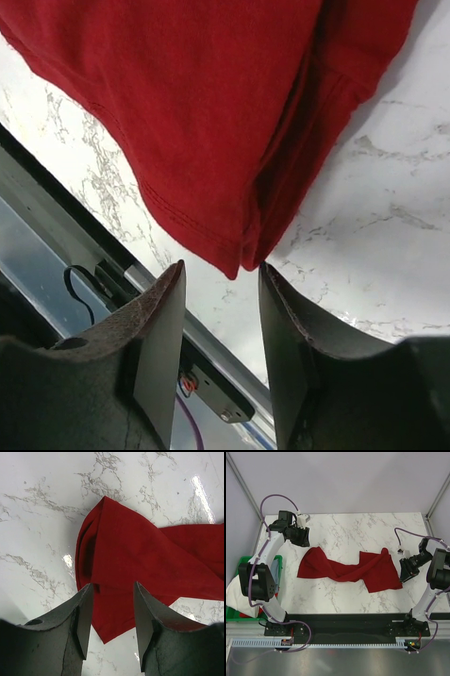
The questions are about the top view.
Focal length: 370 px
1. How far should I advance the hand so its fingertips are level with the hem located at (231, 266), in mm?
around 6 mm
